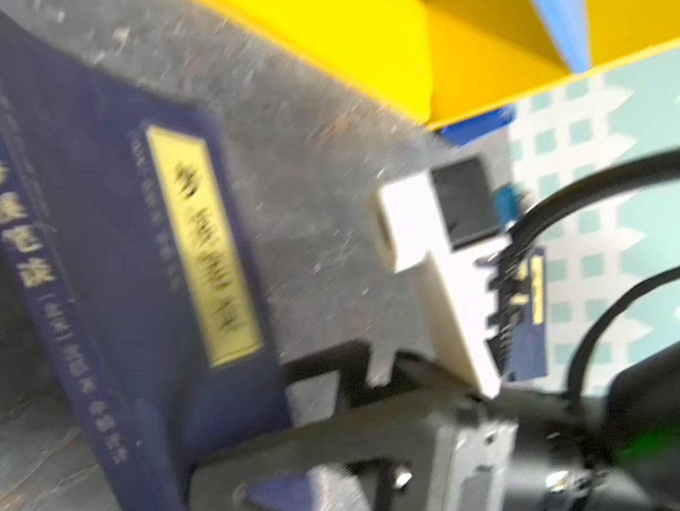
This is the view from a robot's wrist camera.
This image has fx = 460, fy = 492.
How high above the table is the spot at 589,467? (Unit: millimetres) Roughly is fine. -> Its height is 151 millimetres.
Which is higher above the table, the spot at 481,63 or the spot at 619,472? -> The spot at 619,472 is higher.
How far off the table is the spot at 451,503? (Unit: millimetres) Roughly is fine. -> Its height is 123 millimetres.
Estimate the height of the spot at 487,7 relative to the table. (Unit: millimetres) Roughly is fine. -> Its height is 71 millimetres.
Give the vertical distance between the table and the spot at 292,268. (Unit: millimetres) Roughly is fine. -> Its height is 0 millimetres.
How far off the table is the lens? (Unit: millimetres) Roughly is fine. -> It's 186 millimetres up.
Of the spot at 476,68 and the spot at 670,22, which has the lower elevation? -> The spot at 476,68 is lower.
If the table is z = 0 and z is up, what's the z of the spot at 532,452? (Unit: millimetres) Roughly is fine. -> Its height is 135 millimetres.
